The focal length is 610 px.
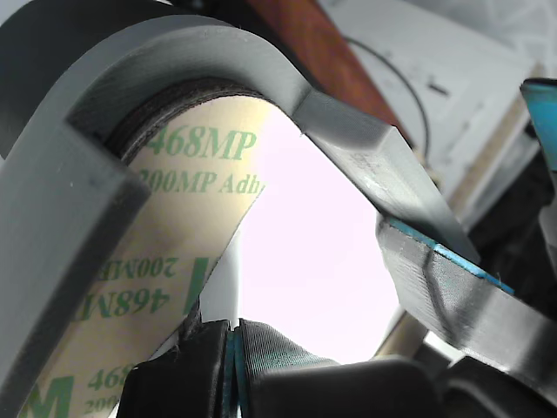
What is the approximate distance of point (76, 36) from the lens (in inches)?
4.01

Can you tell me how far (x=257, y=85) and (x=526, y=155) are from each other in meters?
2.178

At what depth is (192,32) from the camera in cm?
9.5

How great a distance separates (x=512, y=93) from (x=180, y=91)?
194.5cm

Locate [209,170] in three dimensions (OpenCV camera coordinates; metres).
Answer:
(-0.014, -0.009, 0.103)

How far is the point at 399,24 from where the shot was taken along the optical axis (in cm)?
191.4

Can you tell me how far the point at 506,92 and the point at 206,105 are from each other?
1938mm

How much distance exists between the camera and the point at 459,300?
5.29 inches

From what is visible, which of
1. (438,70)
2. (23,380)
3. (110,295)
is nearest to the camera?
(23,380)

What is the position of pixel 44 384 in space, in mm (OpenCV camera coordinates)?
(-45, 30, 97)

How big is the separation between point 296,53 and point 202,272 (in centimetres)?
54.2

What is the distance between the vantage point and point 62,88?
89mm

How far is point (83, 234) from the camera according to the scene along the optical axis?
7.4cm

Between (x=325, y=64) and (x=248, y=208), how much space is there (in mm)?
574

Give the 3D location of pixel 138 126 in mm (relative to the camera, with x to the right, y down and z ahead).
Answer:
(-24, -15, 92)

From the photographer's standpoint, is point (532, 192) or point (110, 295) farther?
point (532, 192)

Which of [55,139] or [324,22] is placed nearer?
[55,139]

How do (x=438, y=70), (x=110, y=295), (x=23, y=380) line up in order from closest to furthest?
(x=23, y=380)
(x=110, y=295)
(x=438, y=70)

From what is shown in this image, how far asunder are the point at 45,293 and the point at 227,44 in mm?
54

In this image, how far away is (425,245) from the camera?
0.133 meters

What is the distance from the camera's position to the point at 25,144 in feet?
0.286

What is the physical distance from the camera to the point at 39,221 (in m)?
0.079
